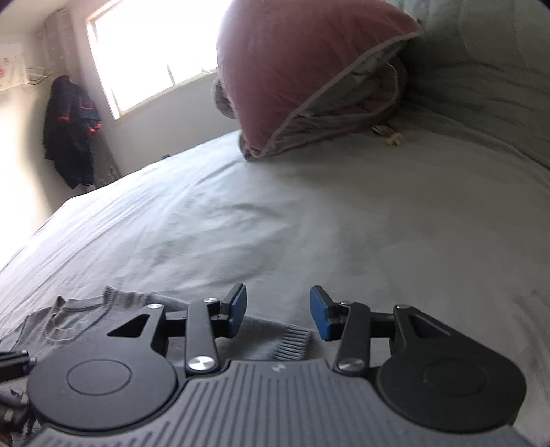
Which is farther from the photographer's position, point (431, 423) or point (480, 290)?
point (480, 290)

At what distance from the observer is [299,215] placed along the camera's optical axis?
1.026 feet

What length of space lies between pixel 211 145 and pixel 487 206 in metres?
1.025

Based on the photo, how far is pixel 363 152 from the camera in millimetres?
432

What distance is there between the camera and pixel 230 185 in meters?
0.507

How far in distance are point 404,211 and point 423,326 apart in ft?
0.657

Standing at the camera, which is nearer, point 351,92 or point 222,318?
point 222,318

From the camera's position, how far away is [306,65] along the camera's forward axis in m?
0.349

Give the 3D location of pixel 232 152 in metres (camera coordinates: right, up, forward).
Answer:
(-0.144, 0.249, 0.776)

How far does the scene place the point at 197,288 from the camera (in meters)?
0.256

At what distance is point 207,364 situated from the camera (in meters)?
0.058

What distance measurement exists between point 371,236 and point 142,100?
2661mm

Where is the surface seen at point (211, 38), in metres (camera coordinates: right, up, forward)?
(-0.624, 1.825, 1.843)

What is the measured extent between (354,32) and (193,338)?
0.426 m

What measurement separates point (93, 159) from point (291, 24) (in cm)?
252.5

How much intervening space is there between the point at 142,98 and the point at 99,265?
7.818ft

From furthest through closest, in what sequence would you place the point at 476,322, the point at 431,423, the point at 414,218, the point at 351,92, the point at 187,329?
1. the point at 351,92
2. the point at 414,218
3. the point at 476,322
4. the point at 187,329
5. the point at 431,423

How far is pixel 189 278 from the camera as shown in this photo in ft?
0.904

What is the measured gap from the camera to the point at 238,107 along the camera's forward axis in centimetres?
47.1

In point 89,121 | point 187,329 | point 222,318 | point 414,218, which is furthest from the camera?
point 89,121

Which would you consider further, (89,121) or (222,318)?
(89,121)

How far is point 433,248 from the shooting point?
196 mm

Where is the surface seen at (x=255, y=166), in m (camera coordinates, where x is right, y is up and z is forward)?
(-0.049, 0.144, 0.560)
